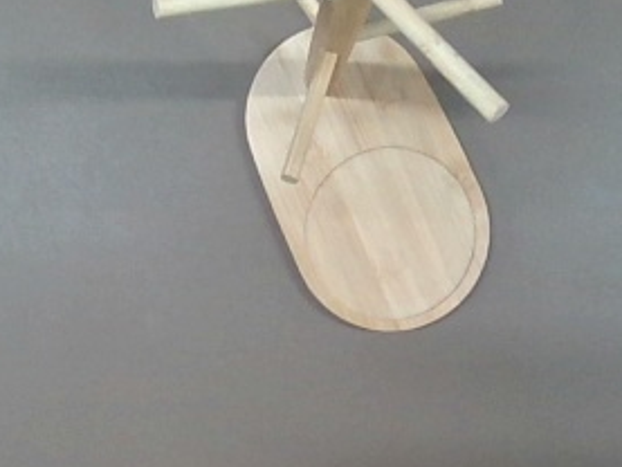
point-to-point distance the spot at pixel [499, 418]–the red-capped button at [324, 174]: Red-capped button not visible
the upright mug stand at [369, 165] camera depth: 61.7 cm
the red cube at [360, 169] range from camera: No red cube visible
